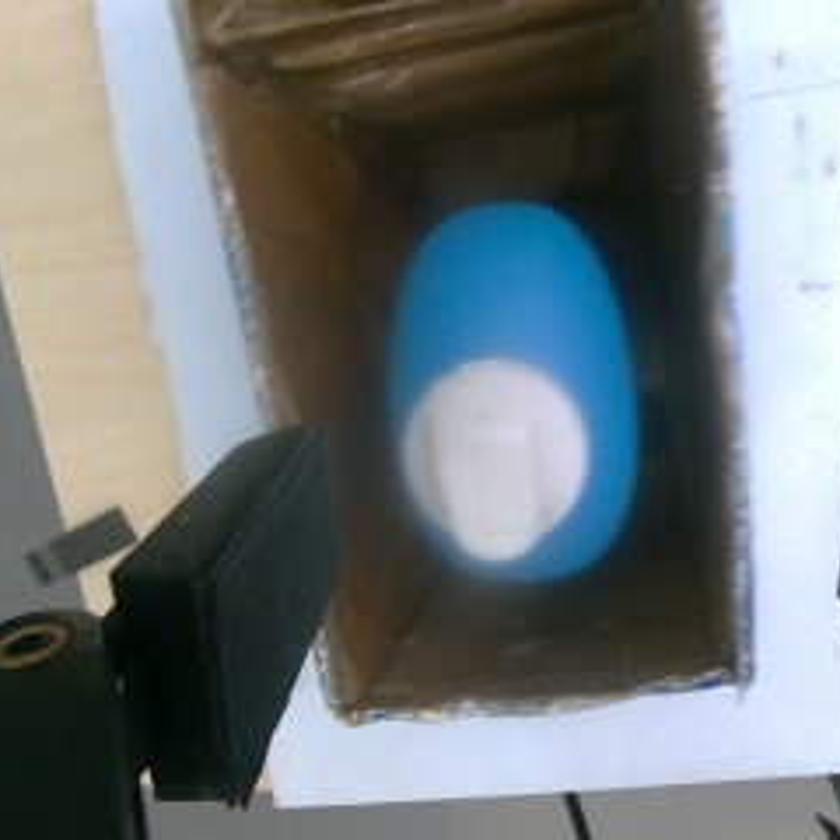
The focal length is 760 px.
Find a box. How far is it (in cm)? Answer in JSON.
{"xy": [393, 113], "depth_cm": 24.1}
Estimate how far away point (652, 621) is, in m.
0.195
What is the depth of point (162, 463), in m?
0.370
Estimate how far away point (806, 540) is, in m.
0.326
